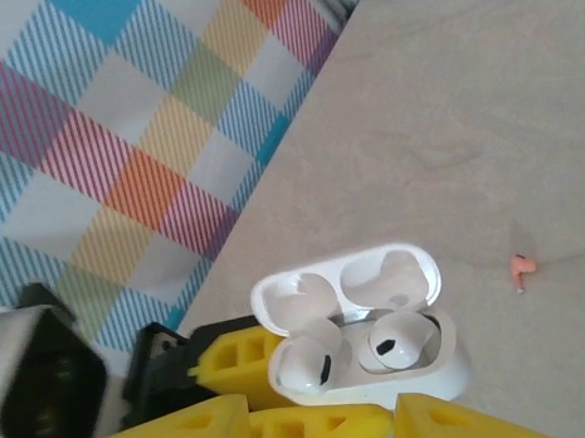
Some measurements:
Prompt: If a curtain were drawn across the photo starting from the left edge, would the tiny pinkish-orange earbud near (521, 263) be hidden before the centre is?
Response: no

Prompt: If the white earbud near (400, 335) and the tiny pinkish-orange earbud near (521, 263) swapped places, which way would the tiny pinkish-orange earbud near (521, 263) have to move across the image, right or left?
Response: left

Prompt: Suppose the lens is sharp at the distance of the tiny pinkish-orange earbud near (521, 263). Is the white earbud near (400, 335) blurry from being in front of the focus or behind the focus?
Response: in front of the focus

